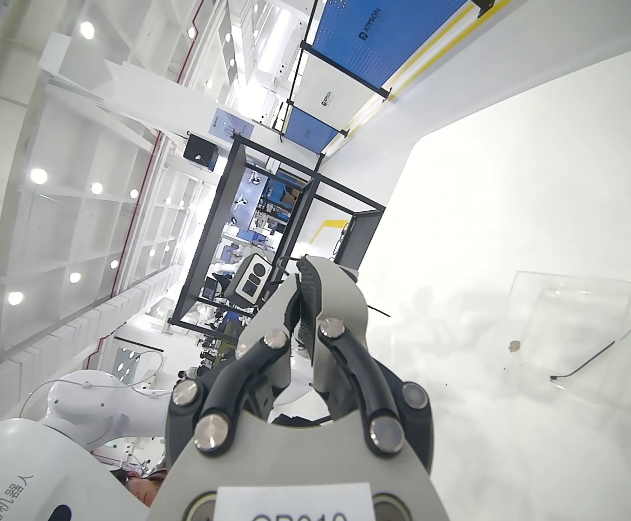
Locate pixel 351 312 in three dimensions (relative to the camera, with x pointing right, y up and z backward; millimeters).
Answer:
(17, -24, -97)

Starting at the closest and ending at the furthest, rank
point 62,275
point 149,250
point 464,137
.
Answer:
1. point 464,137
2. point 62,275
3. point 149,250

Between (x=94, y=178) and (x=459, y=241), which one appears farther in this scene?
(x=94, y=178)

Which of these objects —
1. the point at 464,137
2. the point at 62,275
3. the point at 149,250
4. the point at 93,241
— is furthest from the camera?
the point at 149,250

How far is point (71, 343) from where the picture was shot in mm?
2948

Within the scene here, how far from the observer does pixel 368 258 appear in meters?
0.619

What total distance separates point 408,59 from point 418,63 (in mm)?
147

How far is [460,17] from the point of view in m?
1.713

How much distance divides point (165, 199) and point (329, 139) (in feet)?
10.826

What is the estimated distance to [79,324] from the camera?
9.935ft

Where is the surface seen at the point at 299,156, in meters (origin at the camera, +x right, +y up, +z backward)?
(-0.186, 1.627, -4.015)

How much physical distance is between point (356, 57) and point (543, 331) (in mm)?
3044

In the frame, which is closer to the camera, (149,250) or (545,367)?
(545,367)

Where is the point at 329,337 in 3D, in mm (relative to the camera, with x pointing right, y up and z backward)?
(7, -29, -83)

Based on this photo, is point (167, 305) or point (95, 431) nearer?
point (95, 431)

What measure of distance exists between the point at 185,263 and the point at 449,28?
5.534 meters

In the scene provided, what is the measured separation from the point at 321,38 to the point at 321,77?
21.18 inches

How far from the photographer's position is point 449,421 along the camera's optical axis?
10.96 inches

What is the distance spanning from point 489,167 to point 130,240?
16.201 ft

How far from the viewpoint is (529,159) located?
30.0 centimetres

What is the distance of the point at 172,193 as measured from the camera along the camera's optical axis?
15.428 ft

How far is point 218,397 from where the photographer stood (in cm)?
6.5

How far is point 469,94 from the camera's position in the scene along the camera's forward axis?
137.5cm
